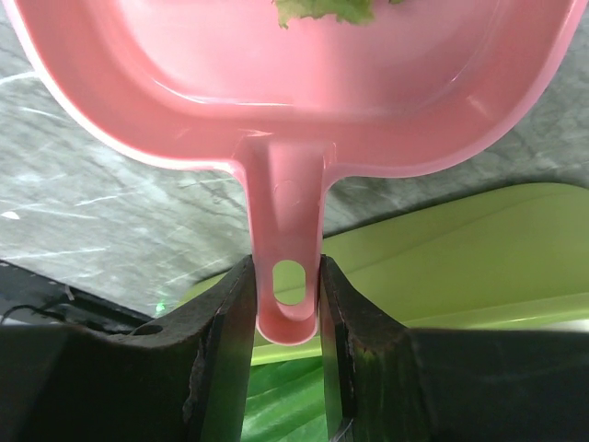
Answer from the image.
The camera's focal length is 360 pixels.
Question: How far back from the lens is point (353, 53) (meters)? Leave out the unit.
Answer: 0.118

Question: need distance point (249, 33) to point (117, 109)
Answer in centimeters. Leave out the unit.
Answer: 4.8

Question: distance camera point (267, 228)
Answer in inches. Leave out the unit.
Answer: 5.0

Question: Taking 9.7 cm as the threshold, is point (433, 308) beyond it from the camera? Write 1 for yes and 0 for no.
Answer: 1

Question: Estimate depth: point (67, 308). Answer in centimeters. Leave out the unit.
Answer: 33.6

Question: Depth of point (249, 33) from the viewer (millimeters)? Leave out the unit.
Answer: 116

